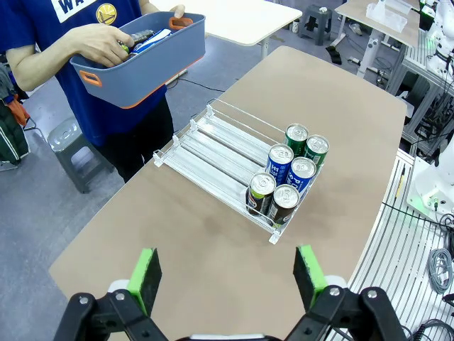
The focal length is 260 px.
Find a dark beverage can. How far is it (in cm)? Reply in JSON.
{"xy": [262, 185], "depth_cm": 49.5}
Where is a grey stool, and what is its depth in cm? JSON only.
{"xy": [67, 140], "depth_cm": 134.8}
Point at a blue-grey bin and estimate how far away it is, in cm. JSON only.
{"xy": [125, 84], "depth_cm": 42.4}
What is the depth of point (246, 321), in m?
0.47
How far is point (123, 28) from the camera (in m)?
0.51
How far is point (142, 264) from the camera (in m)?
0.12
